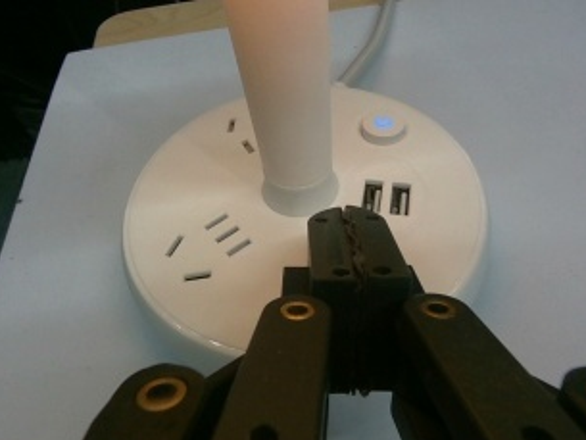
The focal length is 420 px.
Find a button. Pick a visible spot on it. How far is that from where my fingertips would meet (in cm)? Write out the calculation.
Where the fingertips would meet: at (339, 258), depth ~ 11.4 cm
Button: at (381, 125), depth ~ 15.0 cm
Ahead = object depth - fingertip depth = 15.0 - 11.4 = 3.6 cm
Right of the fingertips ~ 1.8 cm
Down from the fingertips ~ -4.5 cm
Straight-line distance = sqrt(ahead**2 + right**2 + down**2) = sqrt(3.6**2 + 1.8**2 + (-4.5)**2) = 6.0 cm
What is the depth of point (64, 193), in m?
0.192
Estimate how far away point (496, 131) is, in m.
0.190
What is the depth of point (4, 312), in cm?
15.7
